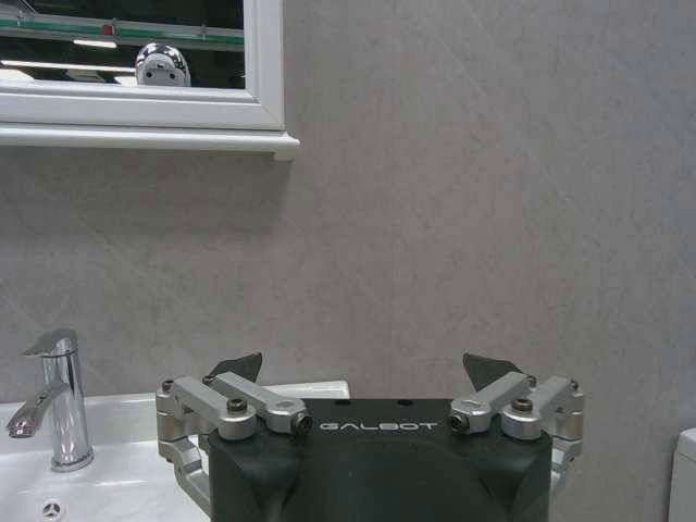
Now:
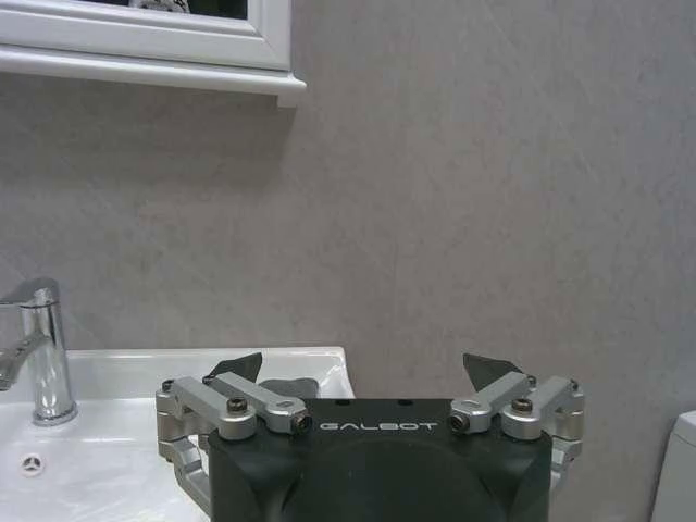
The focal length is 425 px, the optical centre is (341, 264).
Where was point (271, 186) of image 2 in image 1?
[271, 233]
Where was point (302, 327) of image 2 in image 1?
[306, 364]
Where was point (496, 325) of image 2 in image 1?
[492, 352]
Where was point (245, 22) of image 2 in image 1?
[242, 91]
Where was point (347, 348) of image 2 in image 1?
[350, 382]
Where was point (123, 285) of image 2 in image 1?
[135, 332]
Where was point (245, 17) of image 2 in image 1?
[243, 87]
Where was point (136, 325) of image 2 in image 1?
[148, 370]
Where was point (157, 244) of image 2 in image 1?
[166, 291]
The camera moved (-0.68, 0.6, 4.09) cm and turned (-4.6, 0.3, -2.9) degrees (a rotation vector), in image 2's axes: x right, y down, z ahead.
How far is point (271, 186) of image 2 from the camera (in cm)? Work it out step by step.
In image 1: (271, 233)
Lens distortion: small
Without the rotation = (271, 233) rotated by (4.6, -0.3, 2.9) degrees = (271, 195)
Disparity in y = 195 - 186 = 9 px, too small to triangulate
Estimated depth ≈ 60.3 cm
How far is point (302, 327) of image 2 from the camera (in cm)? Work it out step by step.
In image 1: (306, 364)
Lens distortion: small
Without the rotation = (306, 364) rotated by (4.6, -0.3, 2.9) degrees = (300, 327)
Disparity in x = 300 - 302 = -2 px, too small to triangulate
Estimated depth ≈ 65.7 cm
